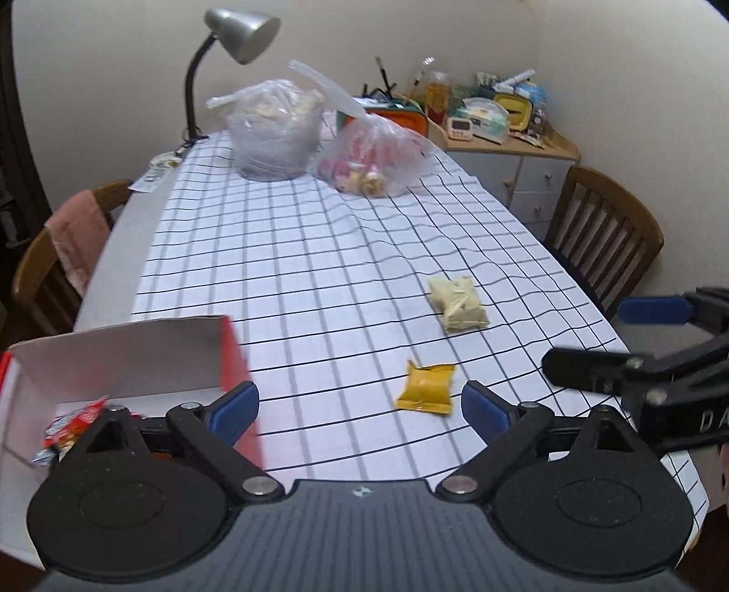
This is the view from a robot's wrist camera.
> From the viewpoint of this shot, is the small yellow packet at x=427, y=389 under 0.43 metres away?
yes
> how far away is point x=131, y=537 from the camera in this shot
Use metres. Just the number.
0.038
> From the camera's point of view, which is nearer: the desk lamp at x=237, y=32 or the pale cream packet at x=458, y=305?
pale cream packet
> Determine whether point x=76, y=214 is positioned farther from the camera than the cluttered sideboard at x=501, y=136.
no
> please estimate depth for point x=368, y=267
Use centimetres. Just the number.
48.5
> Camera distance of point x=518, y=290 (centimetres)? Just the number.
46.3
